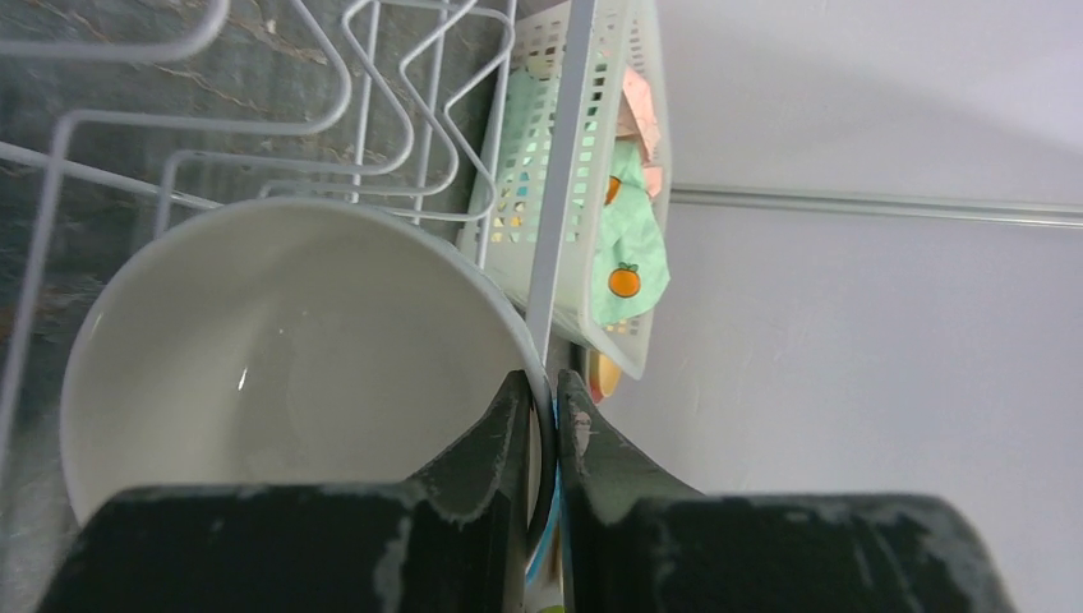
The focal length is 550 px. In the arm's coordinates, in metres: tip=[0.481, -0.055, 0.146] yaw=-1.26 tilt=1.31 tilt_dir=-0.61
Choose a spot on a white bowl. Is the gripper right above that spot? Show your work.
White bowl: pixel (303, 344)
Going straight down, the gripper lands at: (414, 362)
Error right in the picture: about -0.007 m
Error up in the picture: about 0.004 m
Picture right, in the arm's axes = (cos(yaw), sin(yaw)) = (cos(-1.26), sin(-1.26)) = (0.306, -0.952)
Picture up, in the arm's axes = (-sin(yaw), cos(yaw)) = (0.952, 0.306)
Move = error right * picture right + error up * picture up = -0.007 * (0.306, -0.952) + 0.004 * (0.952, 0.306) = (0.002, 0.008) m
Target = tip + move = (0.481, -0.055) + (0.002, 0.008) = (0.483, -0.047) m
Length of the move = sqrt(0.002^2 + 0.008^2) = 0.008 m
Lined up (within 0.02 m)? 0.008 < 0.02, so yes
